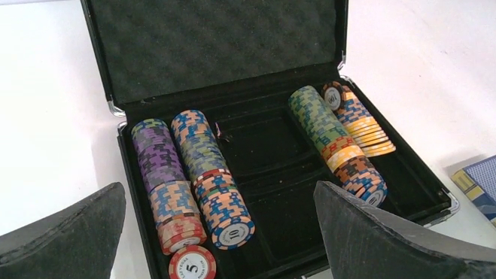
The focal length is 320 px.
the case at (214, 40) approach depth from the gripper tips (inches): 9.6
lateral correction for the case at (214, 40) (inches; count right as positive): -0.3
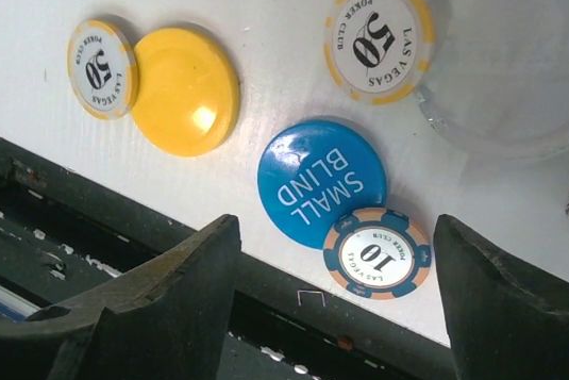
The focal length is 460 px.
lateral correction for the chip at (377, 250) (inches; use signs: + is right): 0.6
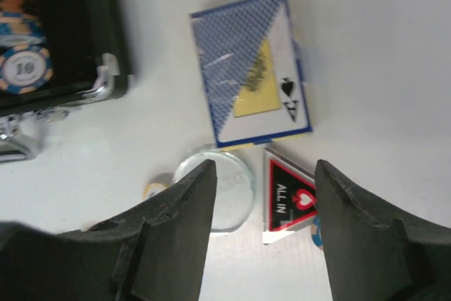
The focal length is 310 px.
lateral correction for the poker chip at (23, 65) (inches; count right as positive): -7.1
